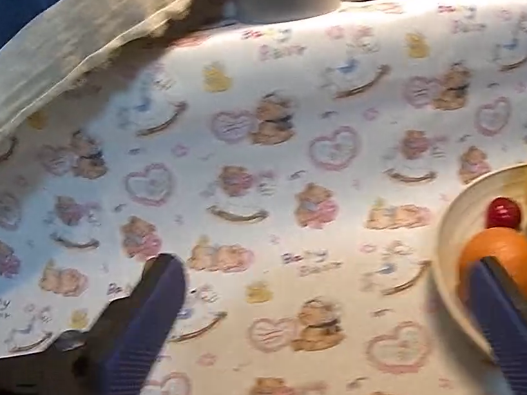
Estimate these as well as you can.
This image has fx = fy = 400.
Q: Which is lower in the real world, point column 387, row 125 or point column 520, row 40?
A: Point column 387, row 125
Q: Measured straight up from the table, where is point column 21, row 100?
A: About 0.146 m
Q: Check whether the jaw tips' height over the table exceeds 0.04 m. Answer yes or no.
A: Yes
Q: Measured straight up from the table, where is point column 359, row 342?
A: About 0.000 m
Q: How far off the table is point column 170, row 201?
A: About 0.041 m
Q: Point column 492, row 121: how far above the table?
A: About 0.049 m
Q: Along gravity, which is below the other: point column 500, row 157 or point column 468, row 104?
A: Point column 500, row 157
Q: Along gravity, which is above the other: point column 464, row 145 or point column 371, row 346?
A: Point column 464, row 145
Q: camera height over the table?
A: About 0.186 m
